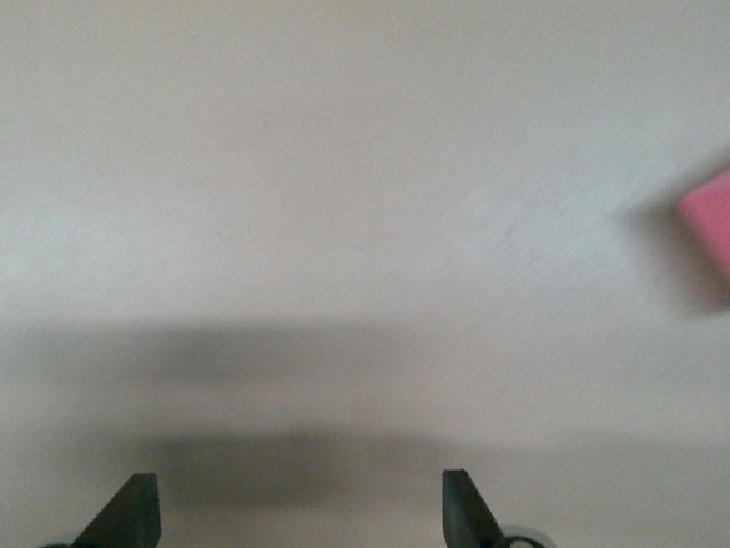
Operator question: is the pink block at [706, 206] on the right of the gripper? yes
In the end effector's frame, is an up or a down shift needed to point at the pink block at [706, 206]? up
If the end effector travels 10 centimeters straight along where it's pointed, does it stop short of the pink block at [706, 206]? no
